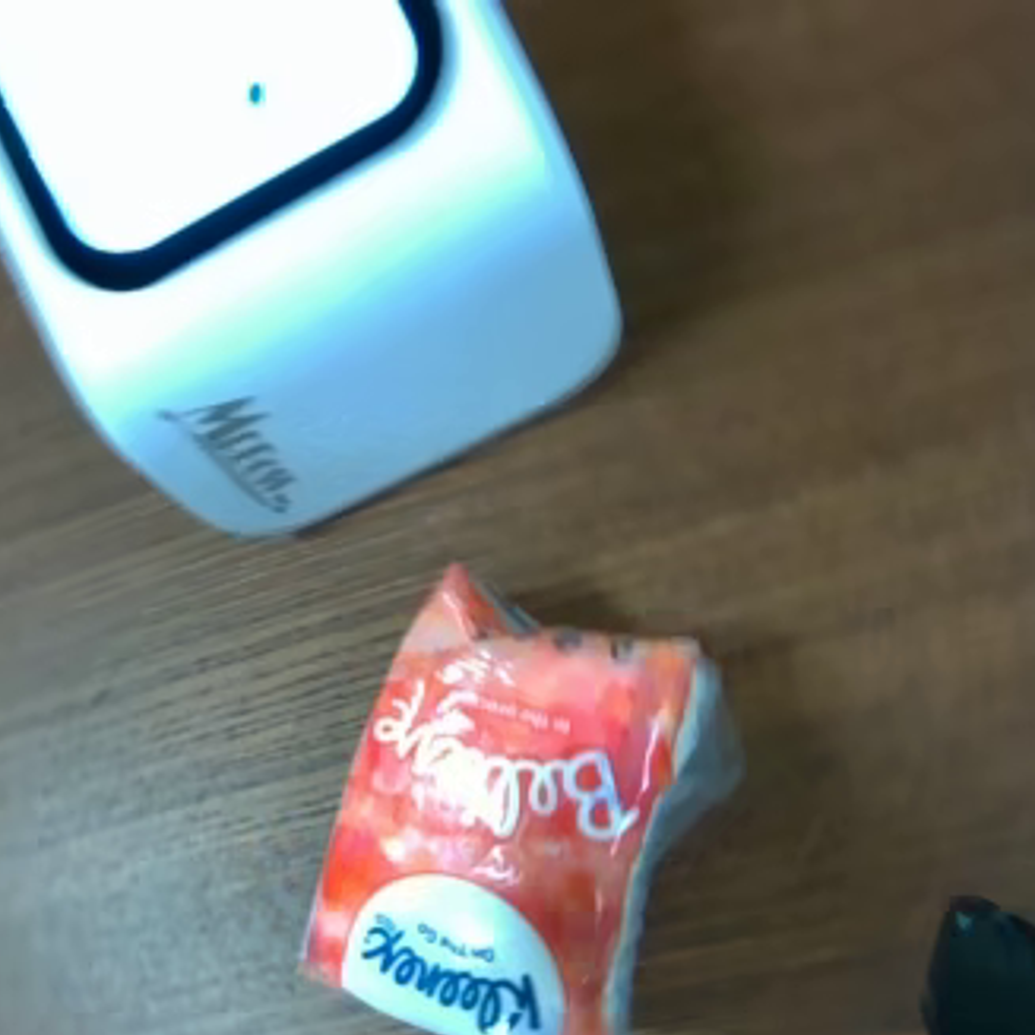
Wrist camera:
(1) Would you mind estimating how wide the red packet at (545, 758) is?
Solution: approx. 48 mm
